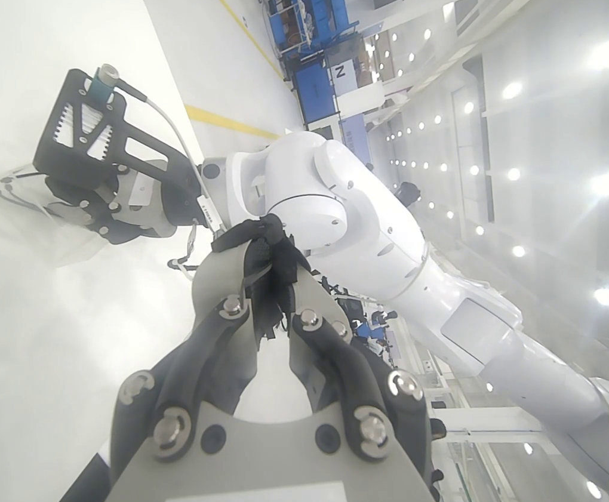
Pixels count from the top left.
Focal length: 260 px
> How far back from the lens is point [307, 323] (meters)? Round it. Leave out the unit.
0.1
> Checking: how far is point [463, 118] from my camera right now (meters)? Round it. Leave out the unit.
5.8
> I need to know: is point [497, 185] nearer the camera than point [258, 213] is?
No.
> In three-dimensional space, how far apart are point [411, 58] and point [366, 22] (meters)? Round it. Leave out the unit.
1.8
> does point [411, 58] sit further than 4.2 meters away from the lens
Yes.
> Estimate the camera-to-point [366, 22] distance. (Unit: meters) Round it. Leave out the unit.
4.7
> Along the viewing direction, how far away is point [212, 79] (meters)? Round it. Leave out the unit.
2.2
